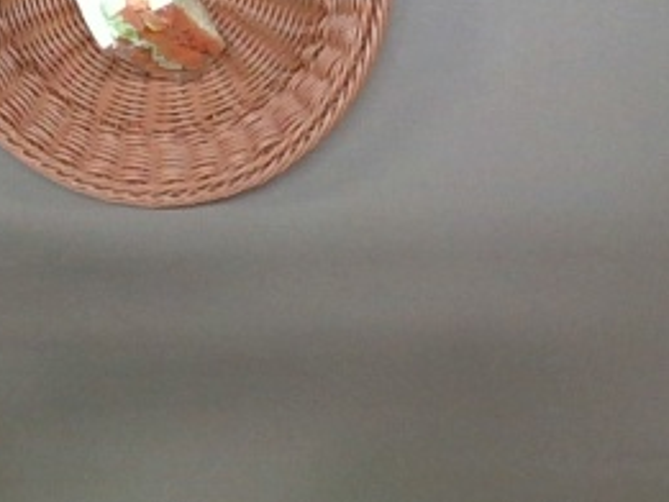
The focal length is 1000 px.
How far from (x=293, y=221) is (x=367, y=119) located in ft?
0.292

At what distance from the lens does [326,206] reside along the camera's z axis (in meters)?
0.700

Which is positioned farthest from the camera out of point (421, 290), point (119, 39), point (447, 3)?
point (421, 290)

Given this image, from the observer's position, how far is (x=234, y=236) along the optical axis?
703 millimetres

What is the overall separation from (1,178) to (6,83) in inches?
3.11

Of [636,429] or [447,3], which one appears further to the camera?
[636,429]

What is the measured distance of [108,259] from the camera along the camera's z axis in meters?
0.705

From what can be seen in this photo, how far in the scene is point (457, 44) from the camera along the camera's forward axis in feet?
2.202

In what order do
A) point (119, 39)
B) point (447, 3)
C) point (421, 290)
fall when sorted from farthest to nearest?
point (421, 290) > point (447, 3) > point (119, 39)

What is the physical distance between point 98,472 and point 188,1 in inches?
14.68

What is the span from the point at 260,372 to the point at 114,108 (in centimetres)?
22.0

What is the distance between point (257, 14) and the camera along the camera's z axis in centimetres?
64.5

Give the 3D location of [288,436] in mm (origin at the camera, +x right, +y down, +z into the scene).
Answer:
(-35, 138, 748)

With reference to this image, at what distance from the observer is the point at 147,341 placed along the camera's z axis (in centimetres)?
72.3

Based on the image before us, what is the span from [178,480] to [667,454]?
0.369 meters

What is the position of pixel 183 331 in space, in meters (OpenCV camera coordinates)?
(-0.110, 0.058, 0.722)

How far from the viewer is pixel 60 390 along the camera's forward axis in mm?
732

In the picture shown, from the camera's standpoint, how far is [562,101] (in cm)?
68.5

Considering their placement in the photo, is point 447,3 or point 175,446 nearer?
point 447,3

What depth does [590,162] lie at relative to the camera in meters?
0.698

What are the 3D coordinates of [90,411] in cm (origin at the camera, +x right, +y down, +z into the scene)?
(-18.1, 11.8, 73.7)

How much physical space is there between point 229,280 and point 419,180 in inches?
6.00
